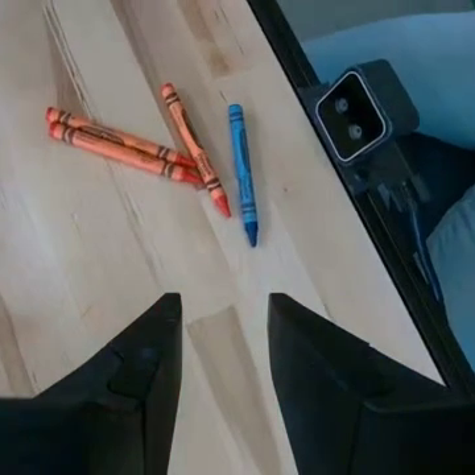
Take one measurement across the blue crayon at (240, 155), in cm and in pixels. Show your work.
Actual size ≈ 9.1 cm
Endpoints: (234, 104), (253, 245)
Size in the image = sqrt((253 - 234)^2 + (245 - 104)^2) = 142 px
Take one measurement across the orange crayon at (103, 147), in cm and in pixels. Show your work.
Actual size ≈ 9.4 cm
Endpoints: (49, 128), (200, 181)
Size in the image = sqrt((200 - 49)^2 + (181 - 128)^2) = 160 px
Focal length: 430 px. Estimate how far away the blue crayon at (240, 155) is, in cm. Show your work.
Distance = focal length * actual size / size in the image = 430 * 9.1 / 142 = 27.6 cm
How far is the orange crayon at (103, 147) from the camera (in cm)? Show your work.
Distance = focal length * actual size / size in the image = 430 * 9.4 / 160 = 25.3 cm
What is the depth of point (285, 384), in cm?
8.9
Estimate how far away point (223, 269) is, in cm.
25.1
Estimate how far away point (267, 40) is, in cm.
30.0
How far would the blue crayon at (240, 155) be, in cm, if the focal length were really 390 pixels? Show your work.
Distance = focal length * actual size / size in the image = 390 * 9.1 / 142 = 25.0 cm
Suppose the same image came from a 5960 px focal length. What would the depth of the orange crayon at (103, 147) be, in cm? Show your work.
Distance = focal length * actual size / size in the image = 5960 * 9.4 / 160 = 350.1 cm
